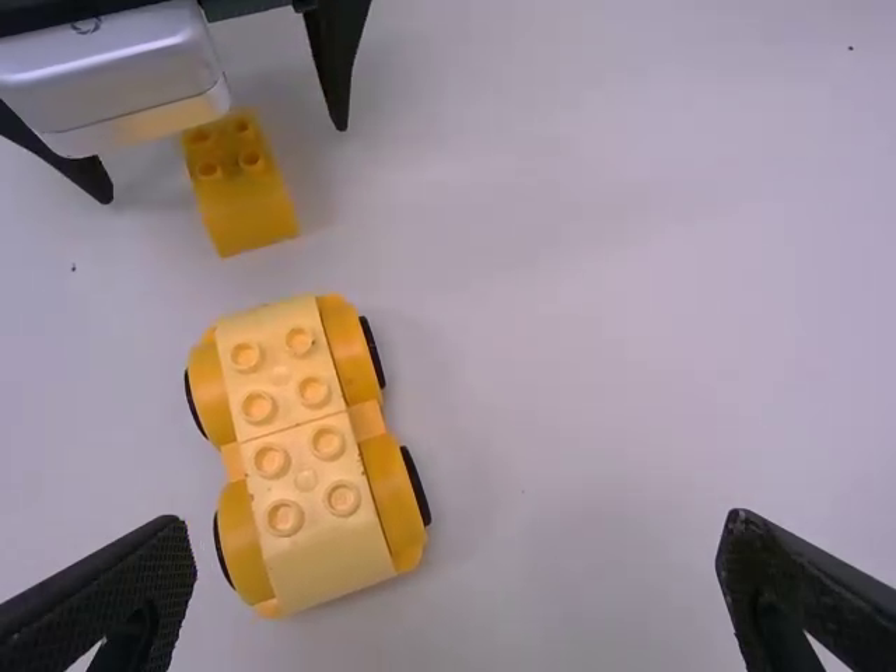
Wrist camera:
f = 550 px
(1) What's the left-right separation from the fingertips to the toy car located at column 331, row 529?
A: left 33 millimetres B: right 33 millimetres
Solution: A
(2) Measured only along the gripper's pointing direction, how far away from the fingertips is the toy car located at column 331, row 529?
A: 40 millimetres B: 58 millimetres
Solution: A
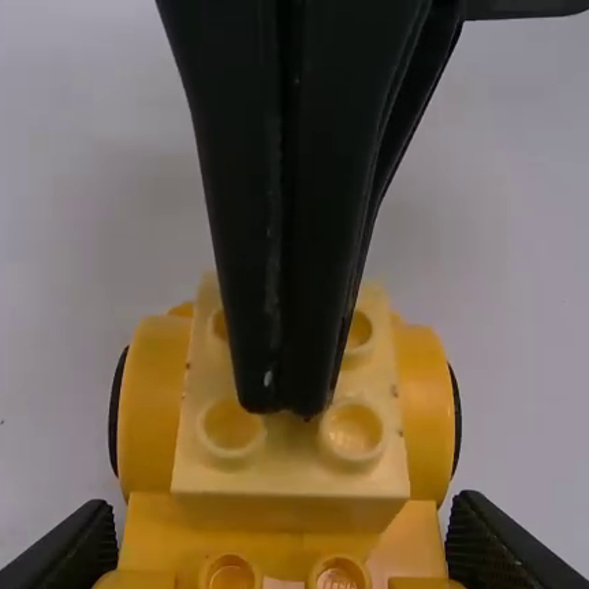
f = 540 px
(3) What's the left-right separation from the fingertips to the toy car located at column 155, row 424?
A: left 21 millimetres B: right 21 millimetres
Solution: A
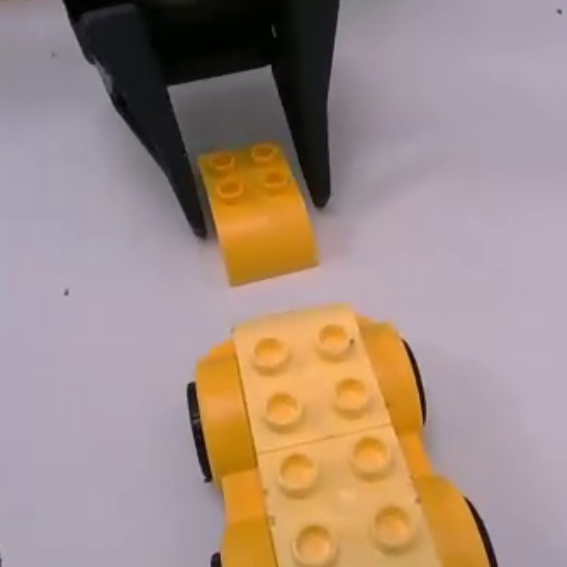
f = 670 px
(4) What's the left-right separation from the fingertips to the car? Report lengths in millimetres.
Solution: Right 4 millimetres.
